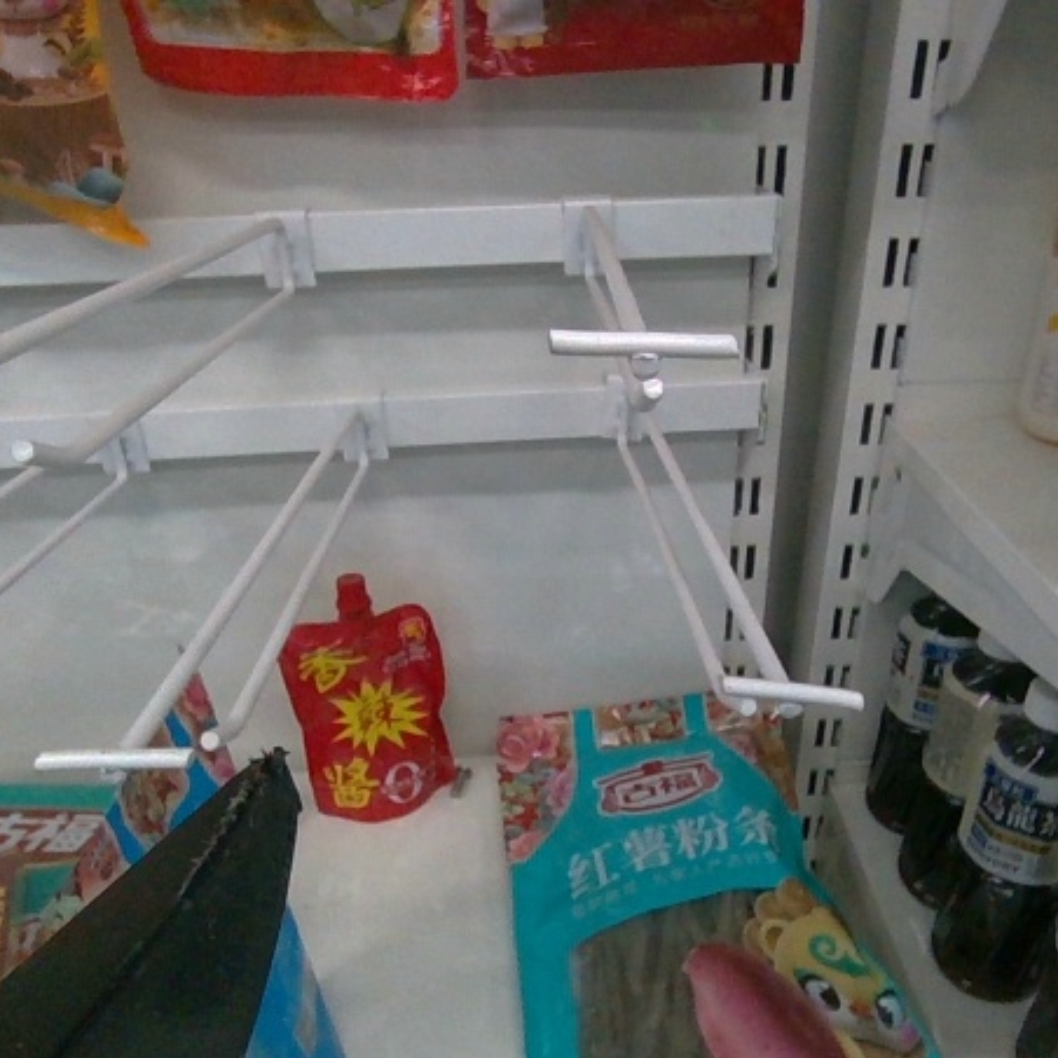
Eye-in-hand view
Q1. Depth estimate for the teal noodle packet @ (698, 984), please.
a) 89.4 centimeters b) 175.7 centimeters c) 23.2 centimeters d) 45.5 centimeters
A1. d) 45.5 centimeters

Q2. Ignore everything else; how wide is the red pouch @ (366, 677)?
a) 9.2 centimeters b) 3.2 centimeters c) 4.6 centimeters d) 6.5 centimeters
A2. a) 9.2 centimeters

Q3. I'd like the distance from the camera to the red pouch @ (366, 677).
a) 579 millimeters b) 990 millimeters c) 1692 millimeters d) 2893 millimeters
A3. a) 579 millimeters

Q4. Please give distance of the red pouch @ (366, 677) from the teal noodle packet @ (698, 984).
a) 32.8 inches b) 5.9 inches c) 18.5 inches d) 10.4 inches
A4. d) 10.4 inches

